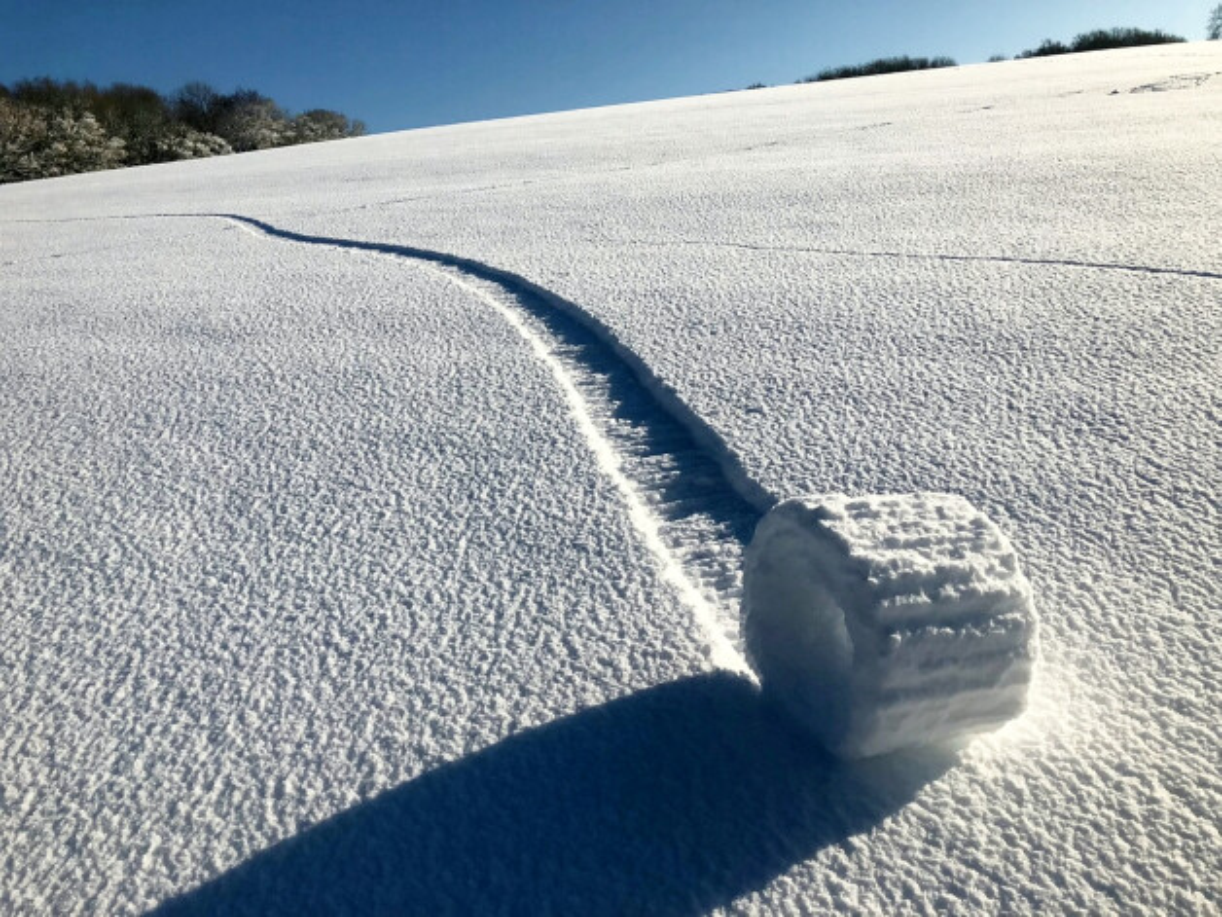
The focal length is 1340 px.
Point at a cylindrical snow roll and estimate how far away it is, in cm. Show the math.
Location: (888, 618)
Edge pixels: (744, 575), (1032, 664)
Span in pixels = √((1032 − 744)² + (664 − 575)²) = 301 px
Actual span ≈ 46.0 cm
Depth = focal length × actual span / span in pixels = 1340 × 46.0 / 301 = 204.8 cm
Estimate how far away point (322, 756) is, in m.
2.178
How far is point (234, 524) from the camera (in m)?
2.797
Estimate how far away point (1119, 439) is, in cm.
278.0
